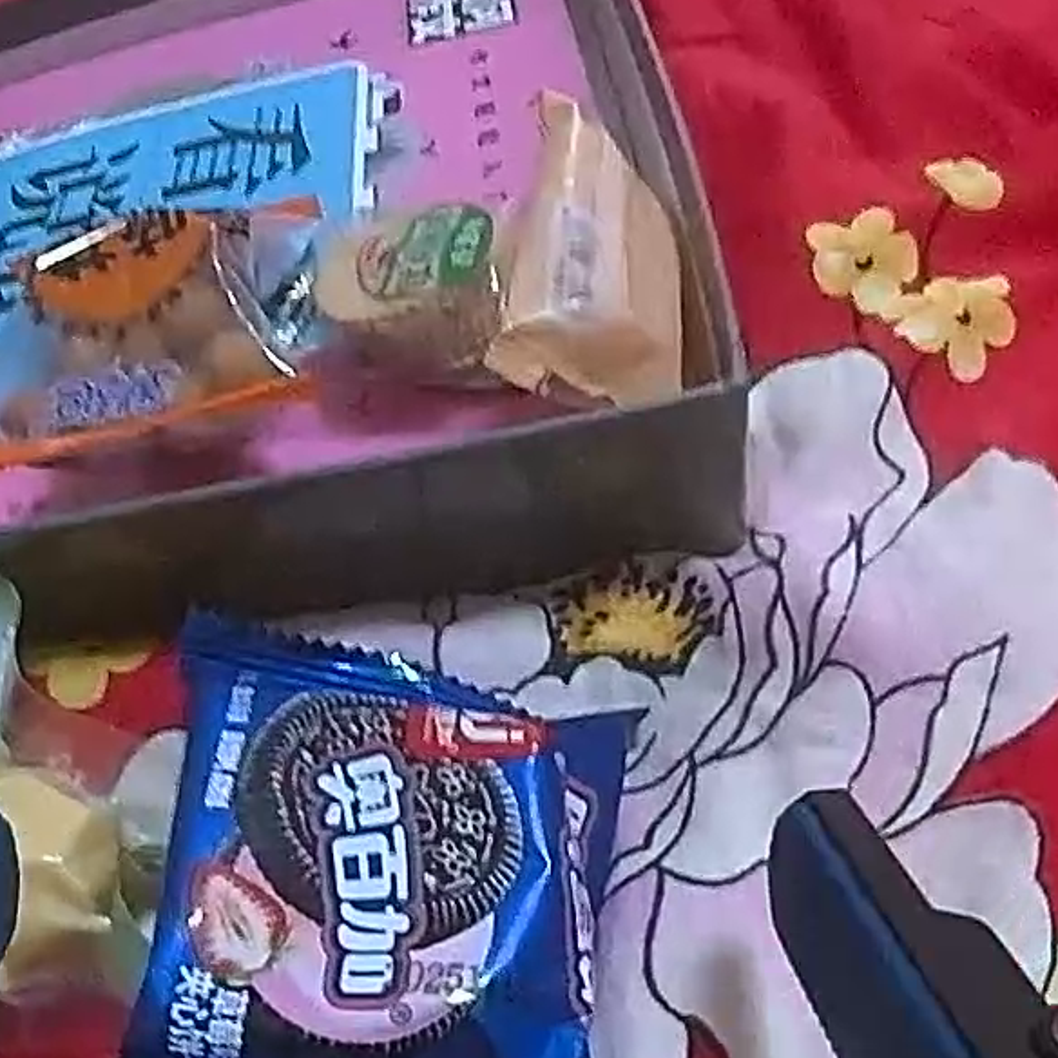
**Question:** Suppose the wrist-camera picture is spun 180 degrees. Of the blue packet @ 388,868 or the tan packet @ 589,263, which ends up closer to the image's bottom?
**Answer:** the tan packet

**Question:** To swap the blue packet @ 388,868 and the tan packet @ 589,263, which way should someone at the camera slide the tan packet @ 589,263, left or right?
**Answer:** left

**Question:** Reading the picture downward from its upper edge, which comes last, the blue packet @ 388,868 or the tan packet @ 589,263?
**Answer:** the blue packet

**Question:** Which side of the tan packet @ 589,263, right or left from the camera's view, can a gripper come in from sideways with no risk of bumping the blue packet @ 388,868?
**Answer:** right

